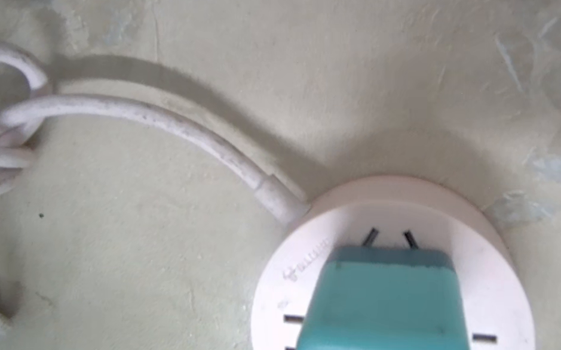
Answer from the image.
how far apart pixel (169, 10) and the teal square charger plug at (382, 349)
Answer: 0.137 m
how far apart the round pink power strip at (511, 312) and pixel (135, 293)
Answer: 0.163 m
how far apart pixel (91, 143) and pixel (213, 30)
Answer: 0.072 m
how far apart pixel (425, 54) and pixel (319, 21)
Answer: 0.040 m
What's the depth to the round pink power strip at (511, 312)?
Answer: 0.120 m
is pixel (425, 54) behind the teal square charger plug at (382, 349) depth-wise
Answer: yes
